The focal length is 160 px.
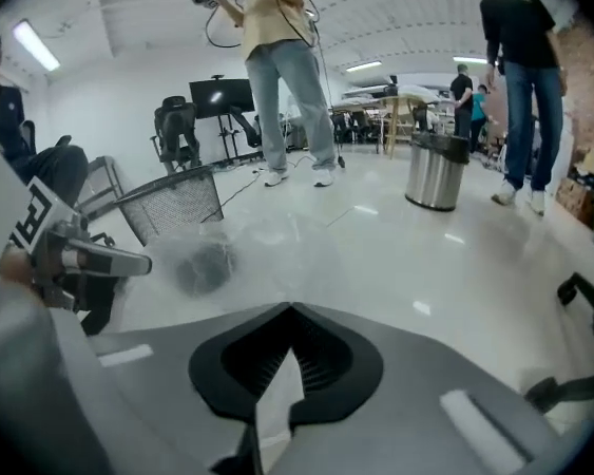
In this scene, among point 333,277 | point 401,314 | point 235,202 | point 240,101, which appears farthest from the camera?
point 240,101

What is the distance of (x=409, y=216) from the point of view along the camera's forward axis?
1.771 ft

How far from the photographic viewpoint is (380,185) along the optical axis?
0.857m

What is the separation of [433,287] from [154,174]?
3751mm

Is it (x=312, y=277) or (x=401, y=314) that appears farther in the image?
(x=312, y=277)

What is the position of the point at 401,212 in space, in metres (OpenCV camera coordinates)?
(0.421, -0.096, 0.570)

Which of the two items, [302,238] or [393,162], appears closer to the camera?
[302,238]

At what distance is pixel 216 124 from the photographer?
2502 millimetres

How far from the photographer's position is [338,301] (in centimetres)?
31.0

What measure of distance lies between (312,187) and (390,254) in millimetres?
664

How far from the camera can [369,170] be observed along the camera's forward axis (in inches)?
46.61

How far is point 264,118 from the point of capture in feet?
2.753

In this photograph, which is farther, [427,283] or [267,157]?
[267,157]

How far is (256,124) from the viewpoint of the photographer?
306.4 centimetres

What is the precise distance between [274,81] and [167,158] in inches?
66.54

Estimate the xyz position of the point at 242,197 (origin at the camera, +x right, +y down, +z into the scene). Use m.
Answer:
(-0.341, -0.244, 0.936)

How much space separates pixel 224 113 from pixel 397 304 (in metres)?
3.530

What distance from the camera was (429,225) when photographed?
479 millimetres

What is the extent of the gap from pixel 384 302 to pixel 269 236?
1.265ft

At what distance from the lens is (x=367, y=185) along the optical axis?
879 mm

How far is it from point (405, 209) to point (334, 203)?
12.18 inches

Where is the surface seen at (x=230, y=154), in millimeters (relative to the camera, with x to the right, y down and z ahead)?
(-1385, -1717, 2914)

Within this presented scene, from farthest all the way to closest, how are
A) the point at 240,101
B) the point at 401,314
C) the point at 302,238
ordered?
1. the point at 240,101
2. the point at 302,238
3. the point at 401,314
